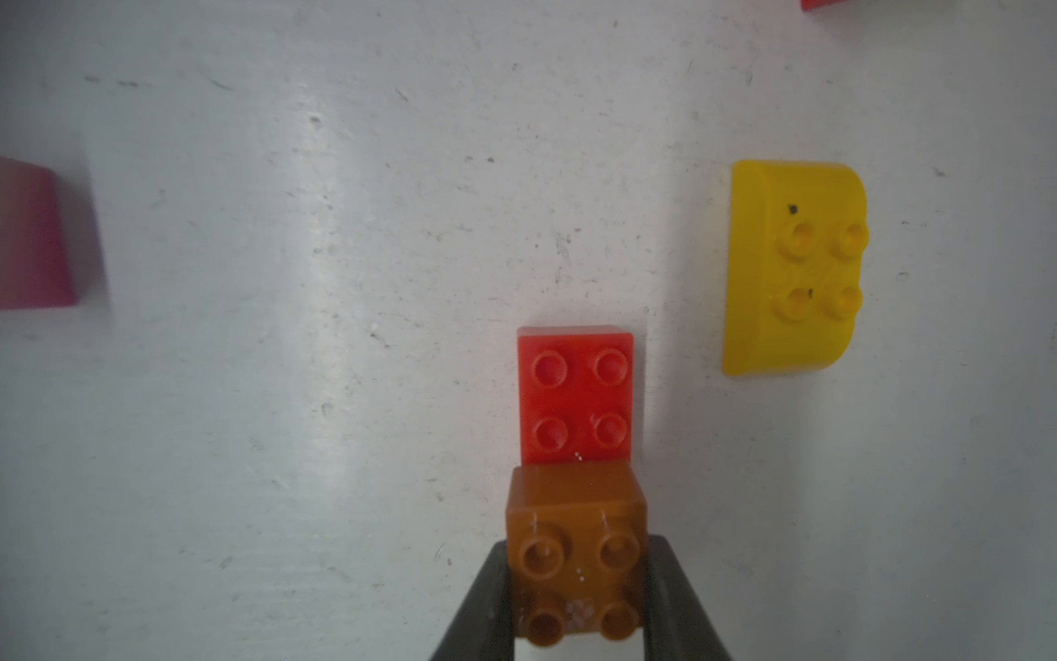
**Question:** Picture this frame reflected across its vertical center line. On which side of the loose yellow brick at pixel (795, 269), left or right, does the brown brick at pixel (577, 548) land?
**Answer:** right

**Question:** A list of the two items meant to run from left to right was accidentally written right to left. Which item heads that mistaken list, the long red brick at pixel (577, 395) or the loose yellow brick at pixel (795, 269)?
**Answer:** the loose yellow brick

